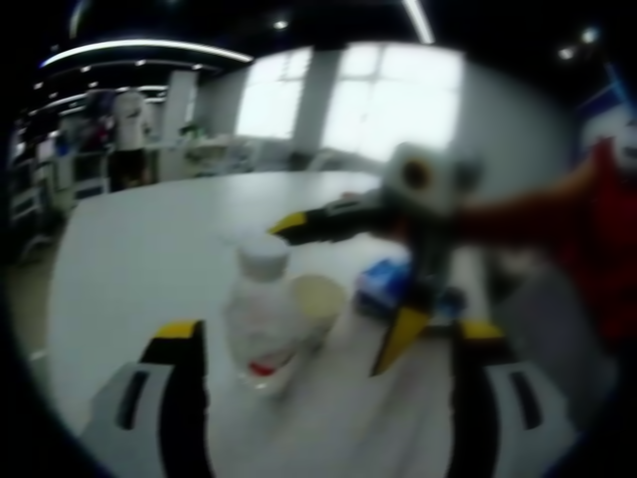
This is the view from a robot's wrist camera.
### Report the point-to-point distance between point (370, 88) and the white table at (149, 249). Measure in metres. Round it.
approx. 3.0 m

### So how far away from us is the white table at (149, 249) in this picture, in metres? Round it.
approx. 0.3 m

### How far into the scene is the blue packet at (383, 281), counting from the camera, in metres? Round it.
approx. 0.3 m

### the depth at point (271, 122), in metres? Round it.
approx. 3.4 m

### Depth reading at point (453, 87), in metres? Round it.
approx. 1.7 m

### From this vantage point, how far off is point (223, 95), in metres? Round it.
approx. 4.0 m

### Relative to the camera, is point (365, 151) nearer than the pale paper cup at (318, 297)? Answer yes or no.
no

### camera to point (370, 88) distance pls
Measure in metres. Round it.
approx. 2.3 m

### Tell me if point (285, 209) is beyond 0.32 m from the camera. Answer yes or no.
yes

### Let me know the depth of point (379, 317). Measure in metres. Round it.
approx. 0.3 m

